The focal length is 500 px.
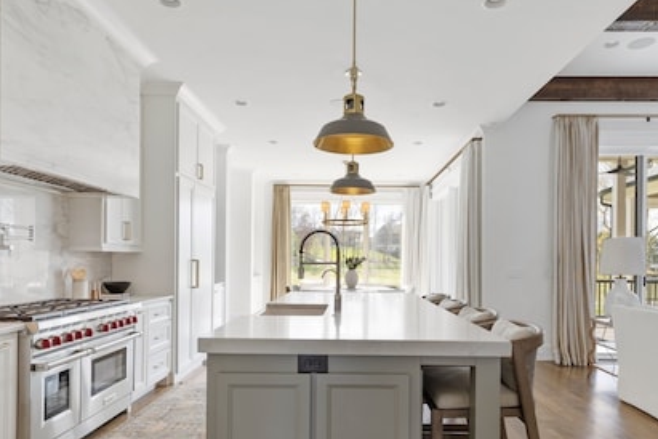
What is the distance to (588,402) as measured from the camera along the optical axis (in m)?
4.03

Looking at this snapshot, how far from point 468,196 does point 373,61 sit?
2.69 m

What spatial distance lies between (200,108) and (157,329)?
7.54 feet

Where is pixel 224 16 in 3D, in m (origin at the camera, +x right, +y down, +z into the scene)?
(-0.66, -1.29, 3.32)

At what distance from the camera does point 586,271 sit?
219 inches

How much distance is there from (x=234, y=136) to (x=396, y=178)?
3.91 m

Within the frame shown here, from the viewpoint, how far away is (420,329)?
2.22m

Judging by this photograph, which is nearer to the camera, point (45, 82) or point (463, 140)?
point (45, 82)

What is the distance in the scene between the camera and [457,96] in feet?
15.9

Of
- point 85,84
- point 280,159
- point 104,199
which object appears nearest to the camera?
point 85,84

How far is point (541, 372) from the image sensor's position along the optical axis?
514 centimetres

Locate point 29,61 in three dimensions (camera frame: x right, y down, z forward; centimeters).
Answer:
(-161, -84, 282)

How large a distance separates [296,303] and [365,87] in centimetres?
209

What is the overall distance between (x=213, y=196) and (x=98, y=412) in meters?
2.96

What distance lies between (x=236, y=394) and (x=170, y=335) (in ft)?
9.57

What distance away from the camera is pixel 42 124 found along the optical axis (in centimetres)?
292

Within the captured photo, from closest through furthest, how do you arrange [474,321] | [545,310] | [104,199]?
[474,321] < [104,199] < [545,310]

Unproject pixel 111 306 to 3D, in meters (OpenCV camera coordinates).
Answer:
(-1.50, 0.61, 3.50)

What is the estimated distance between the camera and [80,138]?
3.31 metres

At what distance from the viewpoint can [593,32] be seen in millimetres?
3446

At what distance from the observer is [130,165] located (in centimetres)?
398

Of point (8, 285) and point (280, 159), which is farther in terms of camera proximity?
point (280, 159)

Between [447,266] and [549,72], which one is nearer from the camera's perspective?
[549,72]
